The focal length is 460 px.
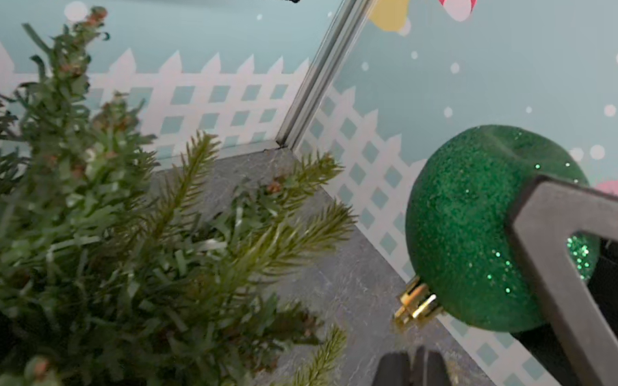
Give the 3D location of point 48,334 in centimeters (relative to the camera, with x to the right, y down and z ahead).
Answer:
(-5.9, 3.0, 12.5)

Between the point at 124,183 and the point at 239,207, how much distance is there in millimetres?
38

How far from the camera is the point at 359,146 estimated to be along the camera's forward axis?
32.52 inches

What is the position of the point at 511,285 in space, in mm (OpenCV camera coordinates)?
(53, 23, 112)

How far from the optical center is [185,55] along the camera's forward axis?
2.131 ft

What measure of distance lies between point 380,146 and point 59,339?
0.703 meters

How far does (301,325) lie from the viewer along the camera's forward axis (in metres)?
0.123

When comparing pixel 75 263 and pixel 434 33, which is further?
pixel 434 33

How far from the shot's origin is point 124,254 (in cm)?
13.7

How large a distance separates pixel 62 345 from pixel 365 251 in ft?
2.179

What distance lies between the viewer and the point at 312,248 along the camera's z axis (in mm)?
162

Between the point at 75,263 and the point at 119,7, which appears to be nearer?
the point at 75,263

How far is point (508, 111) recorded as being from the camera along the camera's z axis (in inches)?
24.64

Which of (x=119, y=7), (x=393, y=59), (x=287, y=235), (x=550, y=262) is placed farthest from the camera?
(x=393, y=59)

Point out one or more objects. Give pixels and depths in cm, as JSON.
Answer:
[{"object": "glittery green ball", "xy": [468, 228], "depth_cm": 11.5}]

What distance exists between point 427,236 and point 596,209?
0.044 m

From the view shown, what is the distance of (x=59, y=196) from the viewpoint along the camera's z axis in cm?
11.1

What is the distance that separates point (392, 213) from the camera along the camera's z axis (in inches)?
31.69
